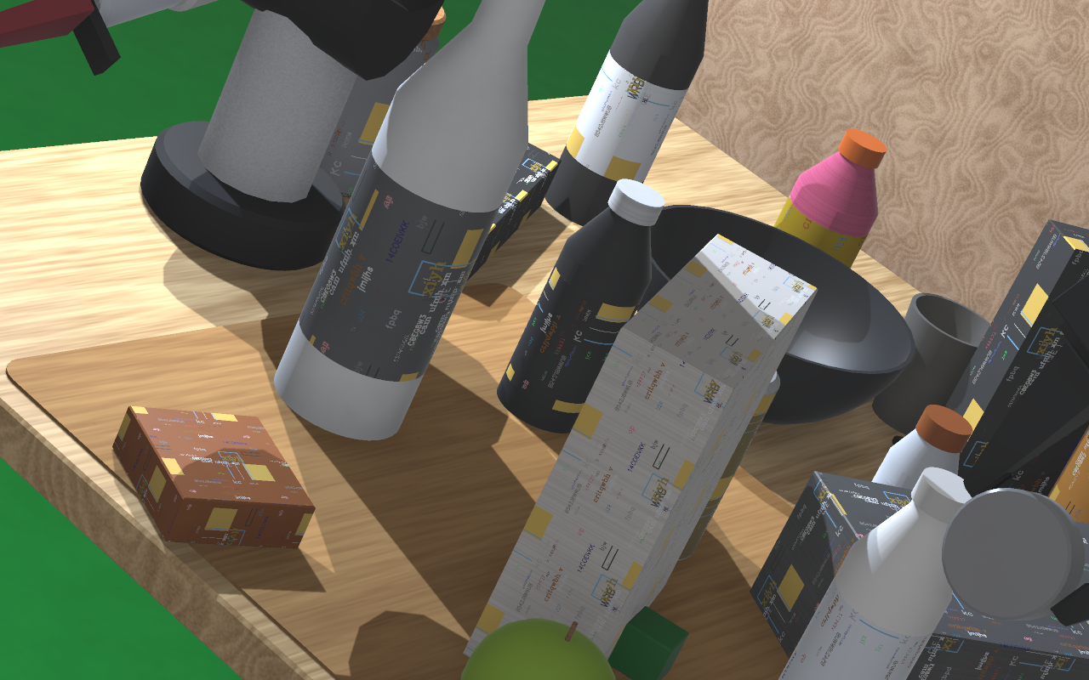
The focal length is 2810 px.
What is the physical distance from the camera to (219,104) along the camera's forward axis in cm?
168.2

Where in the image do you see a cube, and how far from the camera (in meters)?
(647, 646), 1.438 meters

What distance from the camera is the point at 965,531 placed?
1120 mm

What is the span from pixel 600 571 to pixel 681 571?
212 mm

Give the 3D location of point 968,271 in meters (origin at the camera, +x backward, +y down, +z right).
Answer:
(-2.066, -0.050, 0.312)

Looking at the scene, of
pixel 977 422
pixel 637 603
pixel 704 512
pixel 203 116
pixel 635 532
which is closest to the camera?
pixel 635 532

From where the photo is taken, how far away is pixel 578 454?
4.421ft

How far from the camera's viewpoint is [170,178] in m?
1.670

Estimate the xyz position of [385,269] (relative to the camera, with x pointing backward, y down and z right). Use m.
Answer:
(-1.499, -0.037, -0.085)

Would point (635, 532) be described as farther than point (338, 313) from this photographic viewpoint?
No

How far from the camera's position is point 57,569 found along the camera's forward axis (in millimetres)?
2665

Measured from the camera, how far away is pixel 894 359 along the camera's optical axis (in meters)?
1.801

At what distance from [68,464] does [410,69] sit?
1.510ft

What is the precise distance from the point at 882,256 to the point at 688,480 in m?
0.797

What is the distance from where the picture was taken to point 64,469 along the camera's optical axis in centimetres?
141.3

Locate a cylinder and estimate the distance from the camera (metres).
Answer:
(1012, 554), 1.111 metres

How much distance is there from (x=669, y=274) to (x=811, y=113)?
0.338 meters

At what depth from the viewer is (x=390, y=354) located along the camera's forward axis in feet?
4.994

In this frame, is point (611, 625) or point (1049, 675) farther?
point (1049, 675)
